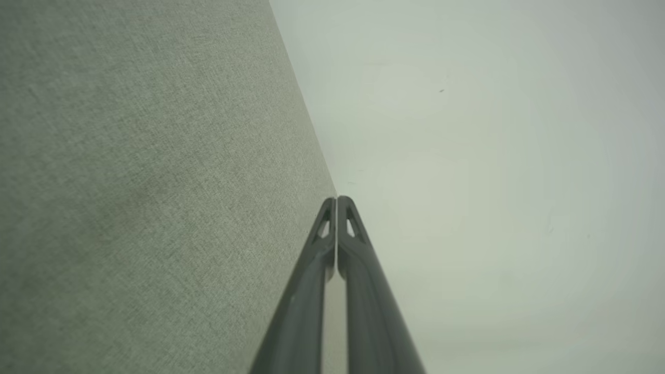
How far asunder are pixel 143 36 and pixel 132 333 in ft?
0.61

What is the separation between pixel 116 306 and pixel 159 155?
9.0 cm

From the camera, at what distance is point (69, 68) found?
0.12 meters

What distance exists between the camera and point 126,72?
144 mm

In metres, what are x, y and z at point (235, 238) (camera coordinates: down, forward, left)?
(0.033, 0.209, 0.082)

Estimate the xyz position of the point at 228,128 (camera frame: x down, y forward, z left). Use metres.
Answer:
(-0.064, 0.225, 0.095)

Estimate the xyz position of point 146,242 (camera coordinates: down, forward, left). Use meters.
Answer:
(0.026, 0.143, 0.109)

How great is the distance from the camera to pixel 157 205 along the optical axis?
151 millimetres

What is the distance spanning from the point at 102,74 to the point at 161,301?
13.4 centimetres

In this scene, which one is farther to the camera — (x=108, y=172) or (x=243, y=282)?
(x=243, y=282)

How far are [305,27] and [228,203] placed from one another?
16.00 inches

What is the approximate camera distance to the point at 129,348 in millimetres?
127

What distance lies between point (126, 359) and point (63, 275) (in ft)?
0.18

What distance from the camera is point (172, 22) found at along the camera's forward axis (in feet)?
0.61

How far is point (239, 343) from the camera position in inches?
7.65

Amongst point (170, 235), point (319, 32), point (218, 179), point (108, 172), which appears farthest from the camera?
point (319, 32)

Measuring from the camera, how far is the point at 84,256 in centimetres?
11.5

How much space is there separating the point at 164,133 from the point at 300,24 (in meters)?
0.41

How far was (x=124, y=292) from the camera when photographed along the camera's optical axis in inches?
5.07

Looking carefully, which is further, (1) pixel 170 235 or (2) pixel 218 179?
(2) pixel 218 179

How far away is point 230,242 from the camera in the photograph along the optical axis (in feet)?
0.67

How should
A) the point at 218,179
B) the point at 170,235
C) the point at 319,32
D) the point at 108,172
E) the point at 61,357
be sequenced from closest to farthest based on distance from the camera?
the point at 61,357 < the point at 108,172 < the point at 170,235 < the point at 218,179 < the point at 319,32
